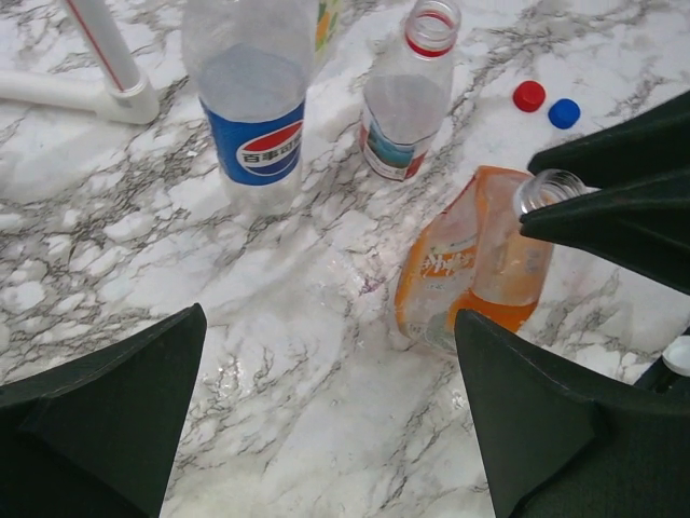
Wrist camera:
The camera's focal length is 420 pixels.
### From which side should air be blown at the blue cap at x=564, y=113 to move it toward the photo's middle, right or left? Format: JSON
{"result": "right"}

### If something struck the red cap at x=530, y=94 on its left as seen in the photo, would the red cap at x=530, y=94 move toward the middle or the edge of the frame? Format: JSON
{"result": "the edge"}

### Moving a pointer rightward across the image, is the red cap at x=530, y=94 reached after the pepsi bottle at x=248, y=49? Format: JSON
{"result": "yes"}

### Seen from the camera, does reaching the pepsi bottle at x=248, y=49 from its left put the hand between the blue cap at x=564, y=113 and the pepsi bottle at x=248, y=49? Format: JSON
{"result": "no"}

